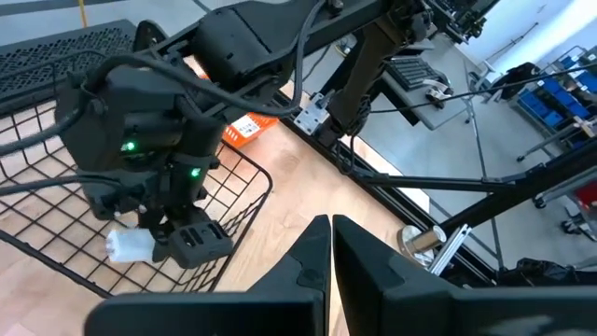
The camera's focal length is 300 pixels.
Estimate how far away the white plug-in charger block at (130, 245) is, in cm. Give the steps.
Real size ≈ 3.3 cm
Edge pixels: (130, 229), (130, 261)
Size in the image = 261 − 229 = 32 px
Distance = focal length × real size ÷ size in the image = 300 × 3.3 ÷ 32 = 30.9 cm
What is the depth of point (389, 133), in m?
2.973
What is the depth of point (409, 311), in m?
0.047
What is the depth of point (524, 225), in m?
3.622
